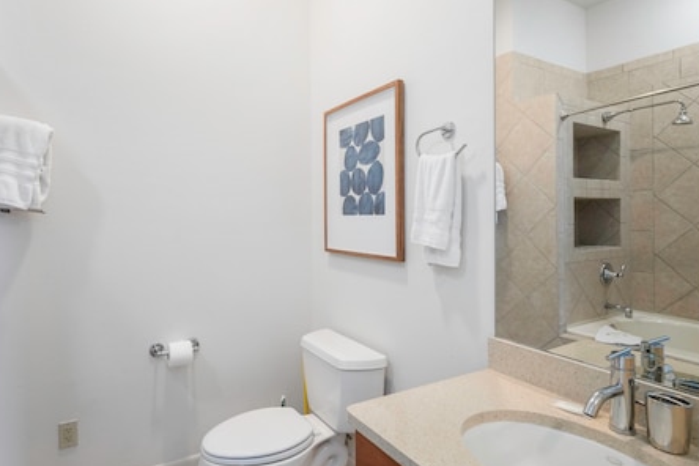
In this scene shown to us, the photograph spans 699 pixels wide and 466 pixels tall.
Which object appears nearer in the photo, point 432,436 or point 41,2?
point 432,436

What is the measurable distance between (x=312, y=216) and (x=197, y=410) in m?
1.10

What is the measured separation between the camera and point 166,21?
65.7 inches

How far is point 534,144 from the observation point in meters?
1.20

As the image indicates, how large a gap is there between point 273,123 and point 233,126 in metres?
0.22

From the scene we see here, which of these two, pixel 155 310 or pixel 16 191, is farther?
pixel 155 310

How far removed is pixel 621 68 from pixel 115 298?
1915mm

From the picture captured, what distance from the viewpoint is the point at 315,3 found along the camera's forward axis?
203cm

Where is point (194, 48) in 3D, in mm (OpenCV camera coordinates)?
(-742, -882, 1746)

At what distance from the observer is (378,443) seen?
3.01ft

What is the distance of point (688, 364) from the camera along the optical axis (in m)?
0.97

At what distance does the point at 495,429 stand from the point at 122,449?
5.15 ft

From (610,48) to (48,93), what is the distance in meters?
1.91

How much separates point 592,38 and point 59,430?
229cm

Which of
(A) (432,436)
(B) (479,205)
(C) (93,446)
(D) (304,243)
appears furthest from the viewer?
(D) (304,243)

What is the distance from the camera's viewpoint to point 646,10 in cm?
99

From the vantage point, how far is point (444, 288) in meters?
1.42

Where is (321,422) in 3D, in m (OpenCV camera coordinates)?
(-0.13, 0.78, 1.69)

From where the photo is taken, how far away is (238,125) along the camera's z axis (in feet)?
6.22

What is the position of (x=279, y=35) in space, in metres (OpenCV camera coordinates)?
(-0.38, -1.05, 1.99)

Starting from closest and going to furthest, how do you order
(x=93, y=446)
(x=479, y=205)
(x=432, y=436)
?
(x=432, y=436), (x=479, y=205), (x=93, y=446)

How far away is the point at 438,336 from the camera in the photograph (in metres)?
1.46

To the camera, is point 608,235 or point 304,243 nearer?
point 608,235
